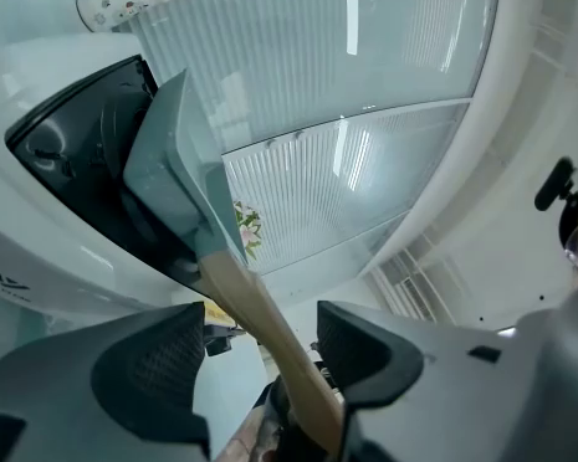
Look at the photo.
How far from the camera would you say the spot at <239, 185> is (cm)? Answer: Roughly 65.6 centimetres.
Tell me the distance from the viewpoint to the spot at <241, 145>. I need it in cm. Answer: Roughly 52.5 centimetres.
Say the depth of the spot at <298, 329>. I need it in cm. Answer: Roughly 328.8 centimetres.
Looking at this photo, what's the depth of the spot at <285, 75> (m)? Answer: Roughly 0.400 metres.
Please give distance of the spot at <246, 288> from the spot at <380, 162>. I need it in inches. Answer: Roughly 41.1 inches.
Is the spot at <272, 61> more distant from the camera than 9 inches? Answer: Yep.
